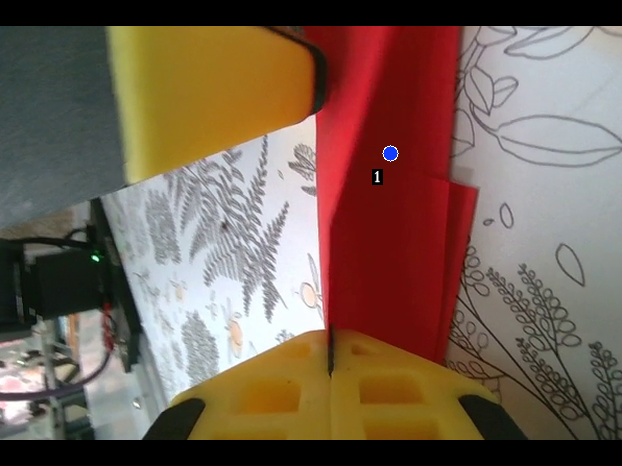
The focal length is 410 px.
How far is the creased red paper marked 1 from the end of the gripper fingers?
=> About 5 centimetres.
